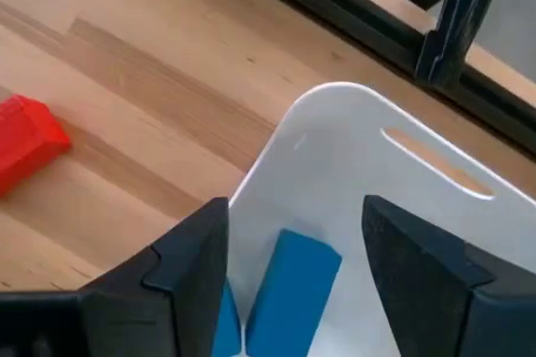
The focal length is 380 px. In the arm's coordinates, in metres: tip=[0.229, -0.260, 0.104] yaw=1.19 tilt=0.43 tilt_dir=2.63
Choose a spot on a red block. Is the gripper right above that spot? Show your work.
Red block: at (9, 143)
Where the gripper would land: (270, 191)
Offset right in the picture ≈ -0.130 m
Offset up in the picture ≈ 0.024 m
Picture right, in the arm's axes = (cos(yaw), sin(yaw)) = (cos(1.19), sin(1.19)) = (0.372, 0.928)
Picture up, in the arm's axes = (-sin(yaw), cos(yaw)) = (-0.928, 0.372)
Move = offset right · picture right + offset up · picture up = -0.130 · (0.372, 0.928) + 0.024 · (-0.928, 0.372) = (-0.071, -0.112) m
New position = tip + move = (0.229, -0.260) + (-0.071, -0.112) = (0.158, -0.372) m
Distance to move = √((-0.071)² + (-0.112)²) = 0.133 m
Lined up (within 0.02 m)? 0.133 ≥ 0.02, so no
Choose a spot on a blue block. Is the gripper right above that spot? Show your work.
Blue block: at (305, 262)
Where the gripper would land: (270, 191)
Offset right in the picture ≈ 0.016 m
Offset up in the picture ≈ -0.035 m
Picture right, in the arm's axes = (cos(yaw), sin(yaw)) = (cos(1.19), sin(1.19)) = (0.372, 0.928)
Picture up, in the arm's axes = (-sin(yaw), cos(yaw)) = (-0.928, 0.372)
Move = offset right · picture right + offset up · picture up = 0.016 · (0.372, 0.928) + (-0.035) · (-0.928, 0.372) = (0.038, 0.002) m
New position = tip + move = (0.229, -0.260) + (0.038, 0.002) = (0.267, -0.258) m
Distance to move = √(0.038² + 0.002²) = 0.038 m
Lined up (within 0.02 m)? 0.038 ≥ 0.02, so no
